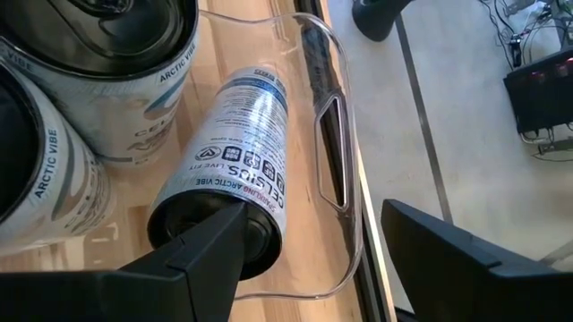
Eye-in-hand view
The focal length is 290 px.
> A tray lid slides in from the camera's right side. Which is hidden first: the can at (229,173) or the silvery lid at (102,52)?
the can
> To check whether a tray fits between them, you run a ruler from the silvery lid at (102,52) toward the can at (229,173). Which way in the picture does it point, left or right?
right
